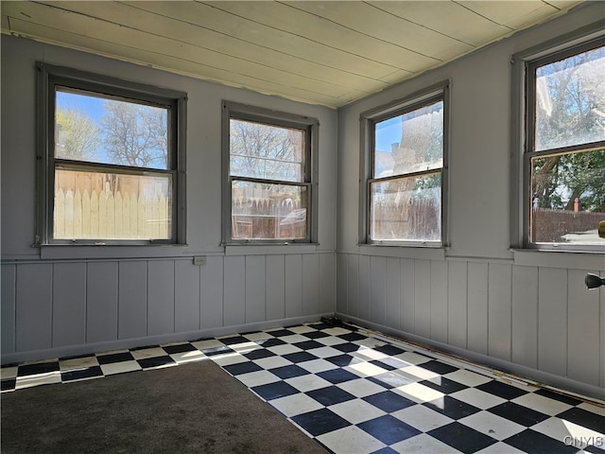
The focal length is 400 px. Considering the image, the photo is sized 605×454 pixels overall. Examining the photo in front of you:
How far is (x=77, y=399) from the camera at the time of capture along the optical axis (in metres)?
2.47

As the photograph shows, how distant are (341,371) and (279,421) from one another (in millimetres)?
939

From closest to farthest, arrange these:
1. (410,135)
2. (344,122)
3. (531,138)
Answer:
(531,138) → (410,135) → (344,122)

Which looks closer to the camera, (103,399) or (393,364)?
(103,399)

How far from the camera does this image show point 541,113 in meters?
2.92

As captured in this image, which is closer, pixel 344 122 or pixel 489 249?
pixel 489 249

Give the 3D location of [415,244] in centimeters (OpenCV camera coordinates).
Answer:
(110, 17, 388)

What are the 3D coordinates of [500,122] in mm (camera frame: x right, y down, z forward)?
(1552, -819, 3109)

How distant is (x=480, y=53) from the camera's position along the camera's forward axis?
325 cm

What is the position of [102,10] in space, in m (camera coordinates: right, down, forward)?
(-1.38, -1.49, 2.74)

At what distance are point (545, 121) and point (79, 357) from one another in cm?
408

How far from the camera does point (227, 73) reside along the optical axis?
3812mm

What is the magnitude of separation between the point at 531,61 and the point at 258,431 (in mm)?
3152

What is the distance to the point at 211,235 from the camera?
400cm

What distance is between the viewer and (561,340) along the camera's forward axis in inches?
106

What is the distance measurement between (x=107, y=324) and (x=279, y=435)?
2115 millimetres

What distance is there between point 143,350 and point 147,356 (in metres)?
0.18

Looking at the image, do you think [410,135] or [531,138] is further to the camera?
[410,135]

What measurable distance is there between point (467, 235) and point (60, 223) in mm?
3421

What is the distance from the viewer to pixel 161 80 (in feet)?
12.2

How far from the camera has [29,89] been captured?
317cm

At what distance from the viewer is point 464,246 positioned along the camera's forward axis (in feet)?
11.1

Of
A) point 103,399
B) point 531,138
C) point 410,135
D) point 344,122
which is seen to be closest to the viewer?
point 103,399
